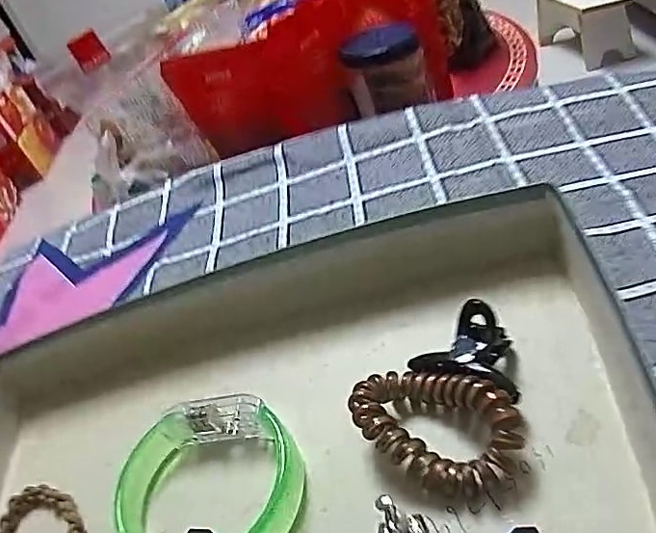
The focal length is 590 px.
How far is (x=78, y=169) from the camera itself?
225.4cm

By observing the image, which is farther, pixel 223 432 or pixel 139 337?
pixel 139 337

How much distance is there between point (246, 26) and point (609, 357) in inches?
31.63

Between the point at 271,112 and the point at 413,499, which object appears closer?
the point at 413,499

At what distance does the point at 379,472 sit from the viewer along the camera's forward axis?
0.190 meters

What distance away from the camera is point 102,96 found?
82.5cm

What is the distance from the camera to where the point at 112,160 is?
0.714 metres

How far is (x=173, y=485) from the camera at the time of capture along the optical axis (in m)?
0.216

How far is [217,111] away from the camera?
70.4 centimetres

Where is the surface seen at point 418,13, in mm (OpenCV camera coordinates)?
(108, -327, 704)

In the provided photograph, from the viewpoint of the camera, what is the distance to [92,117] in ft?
2.493

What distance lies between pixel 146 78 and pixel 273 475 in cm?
65.5

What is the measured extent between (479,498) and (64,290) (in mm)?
311

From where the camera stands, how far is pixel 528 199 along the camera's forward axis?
0.739ft

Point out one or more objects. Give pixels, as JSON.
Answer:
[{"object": "bangle", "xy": [210, 483]}]

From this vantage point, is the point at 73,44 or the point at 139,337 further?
the point at 73,44

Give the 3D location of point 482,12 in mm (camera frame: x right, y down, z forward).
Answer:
(228, -405, 844)

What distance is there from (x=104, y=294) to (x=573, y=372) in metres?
0.278
